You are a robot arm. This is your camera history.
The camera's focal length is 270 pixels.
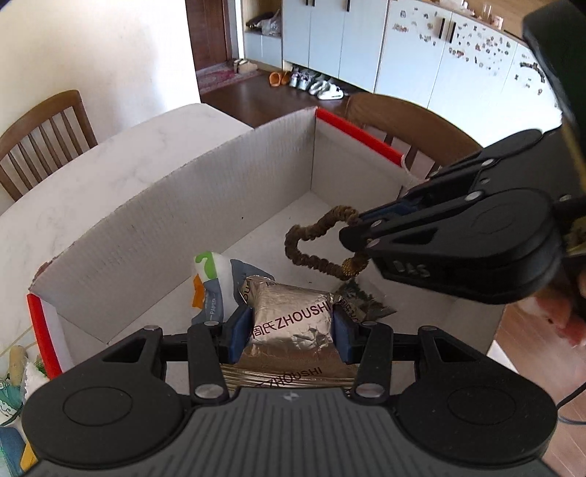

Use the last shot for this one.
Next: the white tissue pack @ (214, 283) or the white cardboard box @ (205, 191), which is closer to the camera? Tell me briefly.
Closer: the white tissue pack
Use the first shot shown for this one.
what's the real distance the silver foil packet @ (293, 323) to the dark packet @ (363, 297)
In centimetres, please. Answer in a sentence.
The distance is about 10.6cm.
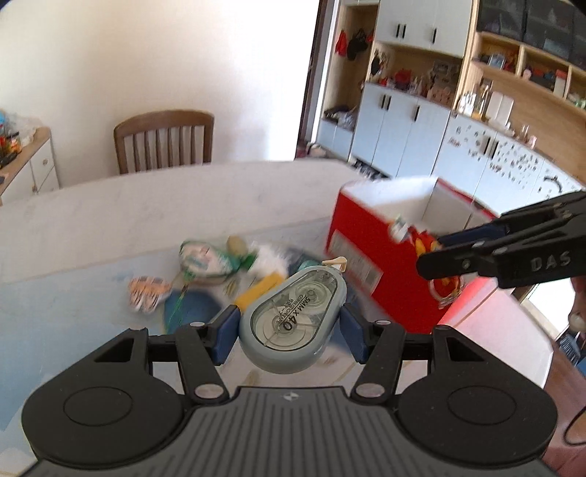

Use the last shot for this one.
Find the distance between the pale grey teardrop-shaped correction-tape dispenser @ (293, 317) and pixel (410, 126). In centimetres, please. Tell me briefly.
Roughly 240.1cm in a straight line.
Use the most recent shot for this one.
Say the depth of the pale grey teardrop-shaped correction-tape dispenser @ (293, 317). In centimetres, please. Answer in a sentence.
The pale grey teardrop-shaped correction-tape dispenser @ (293, 317) sits about 14.9cm away.
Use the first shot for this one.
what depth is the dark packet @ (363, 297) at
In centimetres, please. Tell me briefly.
About 22.1cm.
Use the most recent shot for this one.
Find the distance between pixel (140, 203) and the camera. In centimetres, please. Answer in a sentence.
The depth is 46.4cm.
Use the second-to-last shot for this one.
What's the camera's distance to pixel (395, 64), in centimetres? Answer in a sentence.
That's 141.2cm.
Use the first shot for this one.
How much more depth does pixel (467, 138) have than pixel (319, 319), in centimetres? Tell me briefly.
Estimated 23.2cm.
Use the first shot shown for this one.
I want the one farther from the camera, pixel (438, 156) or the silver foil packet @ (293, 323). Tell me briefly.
pixel (438, 156)
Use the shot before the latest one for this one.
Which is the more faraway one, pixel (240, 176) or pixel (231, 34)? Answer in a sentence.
Pixel (231, 34) lies farther out.
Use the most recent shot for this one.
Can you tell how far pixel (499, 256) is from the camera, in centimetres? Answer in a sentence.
It's roughly 10.1cm from the lens.
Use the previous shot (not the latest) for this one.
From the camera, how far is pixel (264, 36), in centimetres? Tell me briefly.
Estimated at 205.9cm.
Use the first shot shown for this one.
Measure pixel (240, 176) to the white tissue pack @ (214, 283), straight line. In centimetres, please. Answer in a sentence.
They're about 9.9cm apart.
